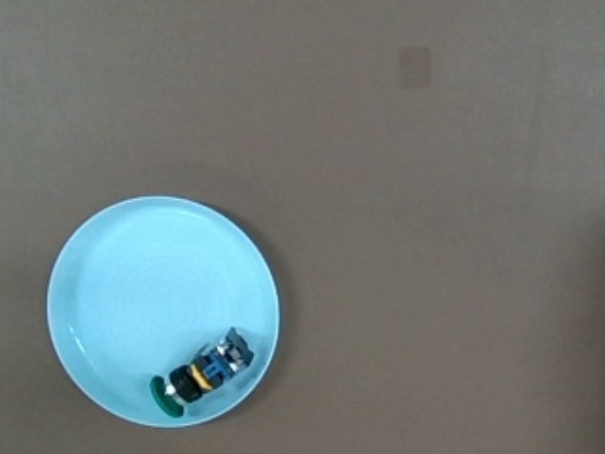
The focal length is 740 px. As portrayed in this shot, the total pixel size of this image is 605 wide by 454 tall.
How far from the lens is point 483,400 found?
22.95 inches

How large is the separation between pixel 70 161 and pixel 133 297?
0.120 meters

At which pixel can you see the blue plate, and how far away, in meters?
(133, 303), 0.604 meters

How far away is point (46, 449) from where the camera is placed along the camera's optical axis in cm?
62.3

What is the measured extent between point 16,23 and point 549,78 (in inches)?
16.39

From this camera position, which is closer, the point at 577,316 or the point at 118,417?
the point at 577,316

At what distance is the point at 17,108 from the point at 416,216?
329 mm

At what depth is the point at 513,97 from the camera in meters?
0.564

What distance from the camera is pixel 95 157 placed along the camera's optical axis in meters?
0.600

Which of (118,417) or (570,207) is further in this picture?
(118,417)

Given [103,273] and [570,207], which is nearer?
[570,207]

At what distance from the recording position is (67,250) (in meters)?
0.590

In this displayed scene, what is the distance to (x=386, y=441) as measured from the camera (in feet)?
1.947

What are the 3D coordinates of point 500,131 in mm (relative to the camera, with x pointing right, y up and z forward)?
(153, 73, 567)

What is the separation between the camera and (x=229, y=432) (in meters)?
0.606

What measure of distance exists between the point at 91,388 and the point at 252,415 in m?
0.134

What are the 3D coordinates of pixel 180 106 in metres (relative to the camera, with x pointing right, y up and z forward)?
(-0.095, 0.093, 0.590)

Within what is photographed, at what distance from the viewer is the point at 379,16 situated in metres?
0.570
